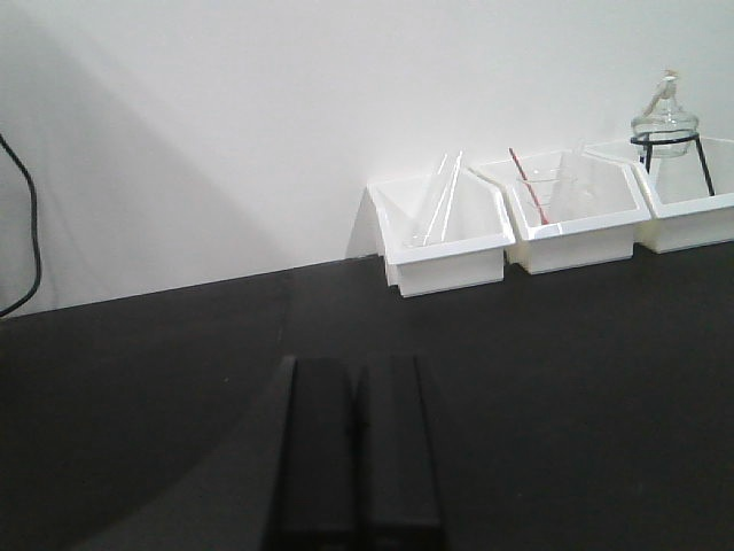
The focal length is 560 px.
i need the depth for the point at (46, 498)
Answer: about 43.7 centimetres
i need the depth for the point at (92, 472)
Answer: about 46.1 centimetres
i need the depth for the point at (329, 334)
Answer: about 63.5 centimetres
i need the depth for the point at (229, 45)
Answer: about 79.7 centimetres
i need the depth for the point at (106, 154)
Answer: about 82.6 centimetres
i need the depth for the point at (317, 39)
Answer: about 80.4 centimetres
